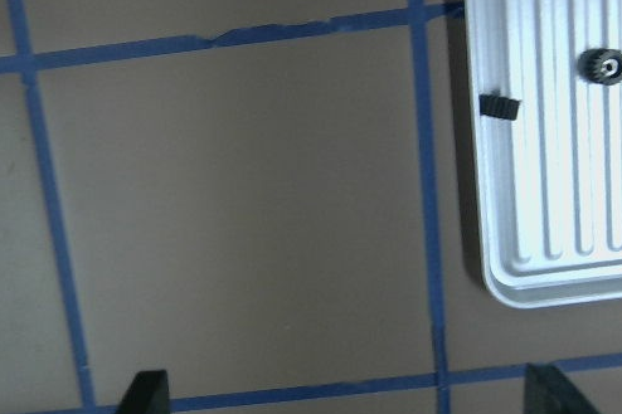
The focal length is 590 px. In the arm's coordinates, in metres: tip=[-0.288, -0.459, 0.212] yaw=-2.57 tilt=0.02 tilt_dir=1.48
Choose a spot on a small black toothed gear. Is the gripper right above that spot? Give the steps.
Small black toothed gear: pixel (606, 66)
Spot straight below the gripper: (324, 215)
Offset right in the picture ≈ 0.170 m
Offset up in the picture ≈ 0.091 m
Picture right, in the arm's axes = (cos(yaw), sin(yaw)) = (cos(-2.57), sin(-2.57)) = (-0.841, -0.541)
Picture up, in the arm's axes = (-sin(yaw), cos(yaw)) = (0.541, -0.841)
Move = offset right × picture right + offset up × picture up = 0.170 × (-0.841, -0.541) + 0.091 × (0.541, -0.841) = (-0.094, -0.169) m
Target = tip + move = (-0.288, -0.459) + (-0.094, -0.169) = (-0.382, -0.628) m
Length of the move = √((-0.094)² + (-0.169)²) = 0.193 m
Lined up (within 0.02 m)? 0.193 ≥ 0.02, so no
